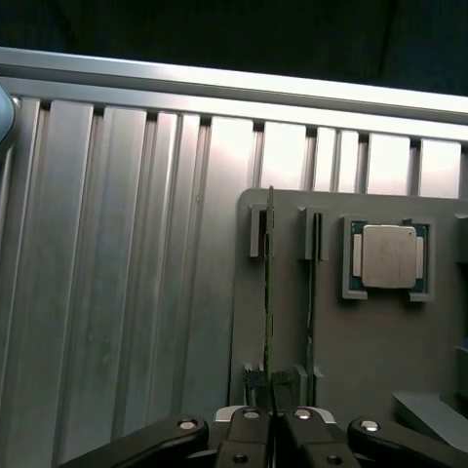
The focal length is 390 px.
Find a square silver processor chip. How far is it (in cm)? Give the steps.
Position in the image: (390, 246)
Opposite edges: (389, 225), (389, 288)
Size in pixels = 288 - 225 = 63 px
Actual size ≈ 4.2 cm
Depth = focal length * actual size / size in pixels = 390 * 4.2 / 63 = 26.0 cm
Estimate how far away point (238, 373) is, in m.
0.268
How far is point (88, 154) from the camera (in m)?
0.282
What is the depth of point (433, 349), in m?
0.271
